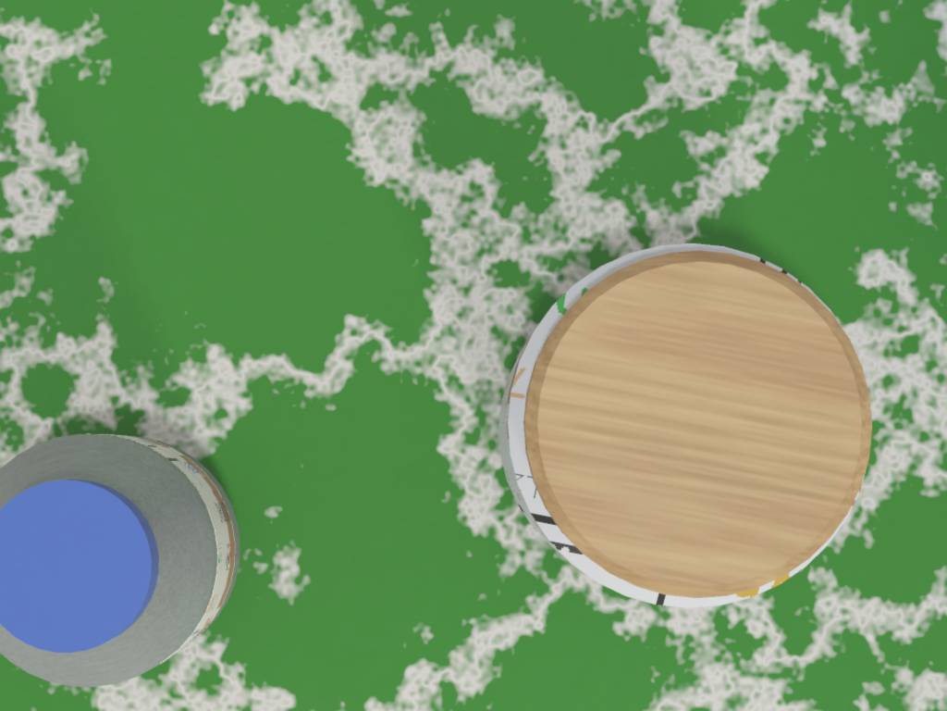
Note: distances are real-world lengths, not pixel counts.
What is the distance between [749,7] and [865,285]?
0.063 metres

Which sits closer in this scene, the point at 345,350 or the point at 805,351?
the point at 805,351

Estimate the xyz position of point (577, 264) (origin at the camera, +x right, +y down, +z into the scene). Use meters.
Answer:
(0.022, -0.019, 0.617)

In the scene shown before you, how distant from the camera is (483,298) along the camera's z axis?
616 mm

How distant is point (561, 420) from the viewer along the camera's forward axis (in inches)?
19.18

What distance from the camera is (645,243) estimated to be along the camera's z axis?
2.024ft

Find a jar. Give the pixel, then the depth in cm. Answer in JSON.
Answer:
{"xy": [687, 426], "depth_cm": 48.7}

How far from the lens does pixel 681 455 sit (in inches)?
19.18

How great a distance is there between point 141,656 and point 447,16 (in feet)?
0.520

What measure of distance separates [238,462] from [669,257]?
15.4cm

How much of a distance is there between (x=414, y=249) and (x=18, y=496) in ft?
0.428

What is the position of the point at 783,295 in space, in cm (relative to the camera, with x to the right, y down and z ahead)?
(5.1, -1.0, 48.8)

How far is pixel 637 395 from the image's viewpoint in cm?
48.7

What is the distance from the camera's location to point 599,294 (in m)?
0.488

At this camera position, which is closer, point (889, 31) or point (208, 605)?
point (208, 605)

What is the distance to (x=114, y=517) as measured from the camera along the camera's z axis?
0.515m

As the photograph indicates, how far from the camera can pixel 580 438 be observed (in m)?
0.487

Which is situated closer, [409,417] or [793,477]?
[793,477]
